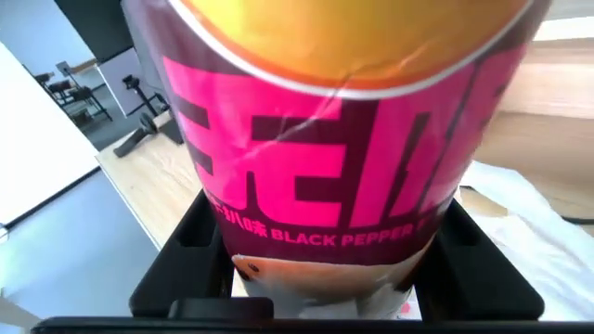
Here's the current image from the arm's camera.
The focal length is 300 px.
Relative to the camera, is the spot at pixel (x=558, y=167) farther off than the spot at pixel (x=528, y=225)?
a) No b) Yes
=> b
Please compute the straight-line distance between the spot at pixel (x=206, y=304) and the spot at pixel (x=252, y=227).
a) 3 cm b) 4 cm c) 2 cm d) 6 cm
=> c
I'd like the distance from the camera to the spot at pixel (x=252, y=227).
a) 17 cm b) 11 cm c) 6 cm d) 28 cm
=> c
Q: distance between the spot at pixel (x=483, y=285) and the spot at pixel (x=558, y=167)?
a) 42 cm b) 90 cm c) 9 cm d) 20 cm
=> a
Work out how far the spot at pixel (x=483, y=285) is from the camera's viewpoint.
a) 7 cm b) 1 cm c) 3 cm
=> a
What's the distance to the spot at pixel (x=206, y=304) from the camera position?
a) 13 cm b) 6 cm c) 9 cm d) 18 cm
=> b
